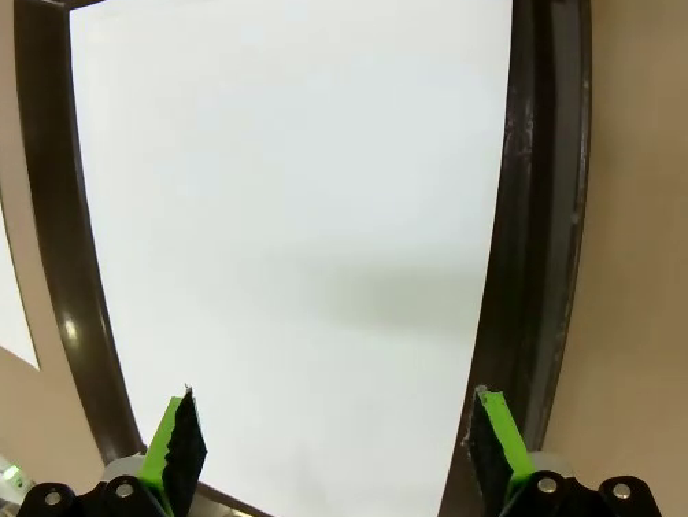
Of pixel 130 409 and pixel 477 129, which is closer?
pixel 477 129

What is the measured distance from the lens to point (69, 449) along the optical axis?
1.370 ft

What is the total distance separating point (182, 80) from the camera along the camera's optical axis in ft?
0.676

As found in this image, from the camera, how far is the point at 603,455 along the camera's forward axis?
18.4cm

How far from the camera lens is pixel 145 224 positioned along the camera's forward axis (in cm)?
24.6

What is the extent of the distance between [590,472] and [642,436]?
30 millimetres

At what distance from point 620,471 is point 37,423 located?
0.517 metres

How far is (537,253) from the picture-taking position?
0.166m

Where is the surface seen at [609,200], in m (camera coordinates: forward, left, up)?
(0.154, -0.092, 0.020)

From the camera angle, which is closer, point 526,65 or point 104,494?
point 104,494

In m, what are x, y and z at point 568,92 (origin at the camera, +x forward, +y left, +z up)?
(0.137, -0.070, 0.051)

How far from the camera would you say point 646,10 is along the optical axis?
0.421 ft

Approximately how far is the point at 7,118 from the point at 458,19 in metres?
0.308

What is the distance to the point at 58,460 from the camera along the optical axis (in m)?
0.445

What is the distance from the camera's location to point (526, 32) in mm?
143

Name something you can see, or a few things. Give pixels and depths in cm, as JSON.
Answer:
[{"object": "stacked sheets", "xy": [288, 226], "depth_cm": 20.9}]

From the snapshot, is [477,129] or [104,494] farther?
[477,129]

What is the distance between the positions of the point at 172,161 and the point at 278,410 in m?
0.139
